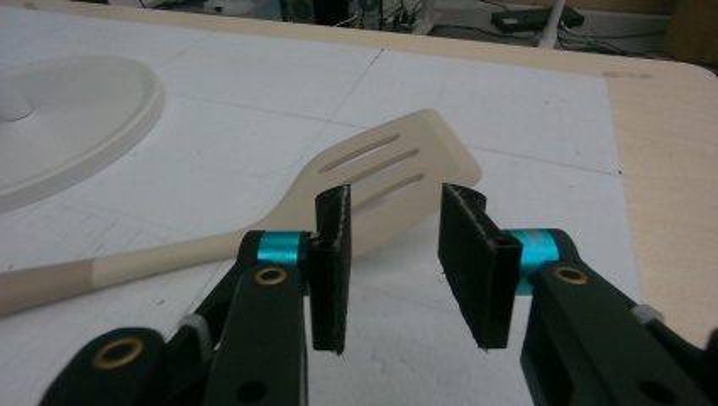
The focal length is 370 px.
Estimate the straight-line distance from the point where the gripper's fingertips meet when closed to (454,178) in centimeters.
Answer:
6.9

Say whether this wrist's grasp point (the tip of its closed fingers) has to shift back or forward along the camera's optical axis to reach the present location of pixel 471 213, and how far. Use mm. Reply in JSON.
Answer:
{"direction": "back", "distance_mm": 26}

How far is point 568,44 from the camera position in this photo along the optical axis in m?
1.755

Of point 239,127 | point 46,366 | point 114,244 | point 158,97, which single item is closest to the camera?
point 46,366

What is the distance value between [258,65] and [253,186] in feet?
0.566

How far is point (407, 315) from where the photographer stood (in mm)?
165

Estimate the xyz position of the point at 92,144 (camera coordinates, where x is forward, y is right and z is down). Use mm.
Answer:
(251, -183, -40)

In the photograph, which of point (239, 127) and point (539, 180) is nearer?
point (539, 180)

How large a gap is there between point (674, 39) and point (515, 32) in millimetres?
655

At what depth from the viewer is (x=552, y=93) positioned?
28.8 centimetres

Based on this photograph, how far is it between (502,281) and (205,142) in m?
0.244

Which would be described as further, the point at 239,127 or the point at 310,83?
the point at 310,83

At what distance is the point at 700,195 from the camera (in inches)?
8.72

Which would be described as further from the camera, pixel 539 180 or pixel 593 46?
pixel 593 46

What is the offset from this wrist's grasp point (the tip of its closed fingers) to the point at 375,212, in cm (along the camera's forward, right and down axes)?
(5.8, -0.1, -0.2)

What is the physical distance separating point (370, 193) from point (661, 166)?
21.0 centimetres

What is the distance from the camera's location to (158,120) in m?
0.289

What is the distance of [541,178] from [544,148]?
32mm

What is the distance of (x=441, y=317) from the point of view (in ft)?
0.537

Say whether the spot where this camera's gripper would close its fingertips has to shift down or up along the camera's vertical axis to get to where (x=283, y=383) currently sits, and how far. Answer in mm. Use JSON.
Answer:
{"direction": "down", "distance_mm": 17}

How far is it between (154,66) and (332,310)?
1.236 feet

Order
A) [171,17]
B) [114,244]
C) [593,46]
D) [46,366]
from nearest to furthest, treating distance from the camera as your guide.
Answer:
[46,366] → [114,244] → [171,17] → [593,46]

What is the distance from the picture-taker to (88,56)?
1.163 ft

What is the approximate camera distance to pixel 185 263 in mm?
187

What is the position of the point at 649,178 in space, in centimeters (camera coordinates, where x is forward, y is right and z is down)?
(23.8, 18.9, -1.6)

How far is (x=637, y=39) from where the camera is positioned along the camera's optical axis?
1741 millimetres

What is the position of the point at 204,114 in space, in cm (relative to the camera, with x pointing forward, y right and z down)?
(29.2, -12.3, -7.0)
